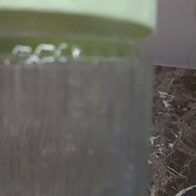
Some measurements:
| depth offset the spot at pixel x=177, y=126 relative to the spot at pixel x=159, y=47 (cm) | -18.4 |
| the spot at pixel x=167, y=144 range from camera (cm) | 51.6 |
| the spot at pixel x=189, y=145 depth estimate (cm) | 51.6 |
